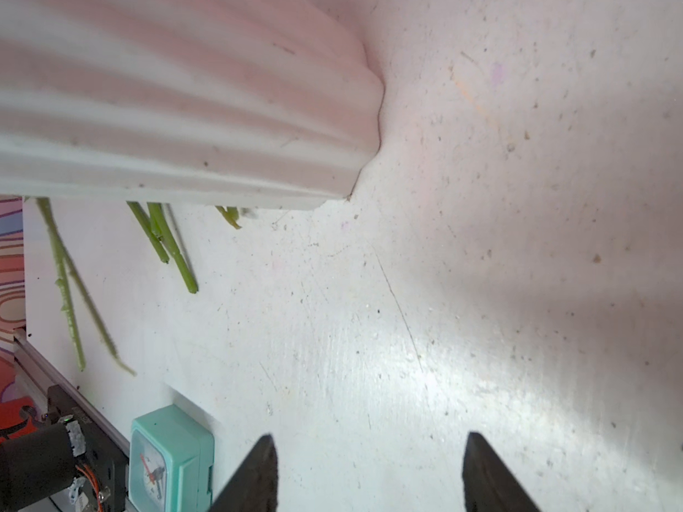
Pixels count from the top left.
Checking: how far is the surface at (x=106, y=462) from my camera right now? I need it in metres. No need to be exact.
0.37 metres.
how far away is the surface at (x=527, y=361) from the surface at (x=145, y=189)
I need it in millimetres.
136 millimetres.
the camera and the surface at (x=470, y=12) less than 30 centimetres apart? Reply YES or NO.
YES.
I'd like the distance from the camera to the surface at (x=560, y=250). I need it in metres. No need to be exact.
0.12 metres.
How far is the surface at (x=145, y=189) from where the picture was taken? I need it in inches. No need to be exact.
4 inches.
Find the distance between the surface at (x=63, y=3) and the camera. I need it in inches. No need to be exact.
3 inches.
